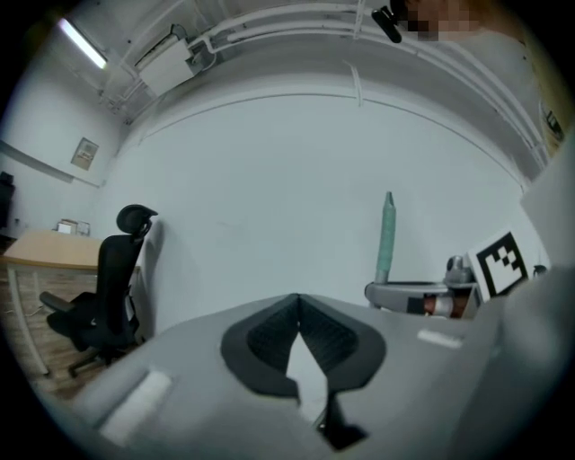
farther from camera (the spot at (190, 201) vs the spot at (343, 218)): The spot at (190, 201).
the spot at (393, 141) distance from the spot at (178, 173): 1422 mm.
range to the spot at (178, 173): 786 mm.
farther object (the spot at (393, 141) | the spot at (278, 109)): The spot at (278, 109).
